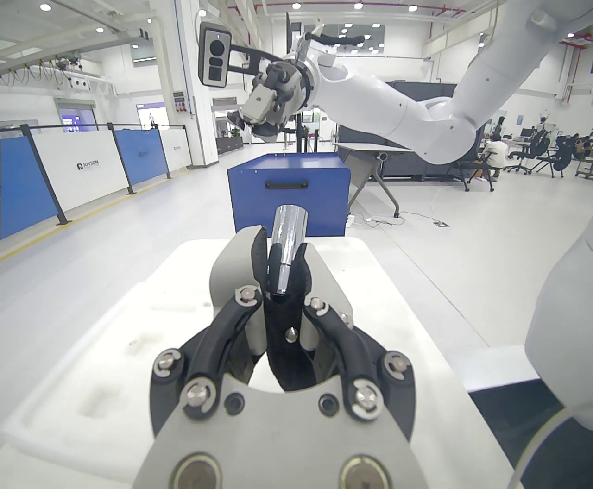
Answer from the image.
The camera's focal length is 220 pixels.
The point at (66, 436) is 28 millimeters above the work surface.
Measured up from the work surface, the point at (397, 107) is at 354 millimeters.
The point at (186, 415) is 240 millimeters above the work surface.
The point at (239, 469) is 238 millimeters above the work surface.
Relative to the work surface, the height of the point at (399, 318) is 0 millimeters.
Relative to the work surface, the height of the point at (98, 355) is 26 millimeters.
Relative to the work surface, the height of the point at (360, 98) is 365 millimeters.
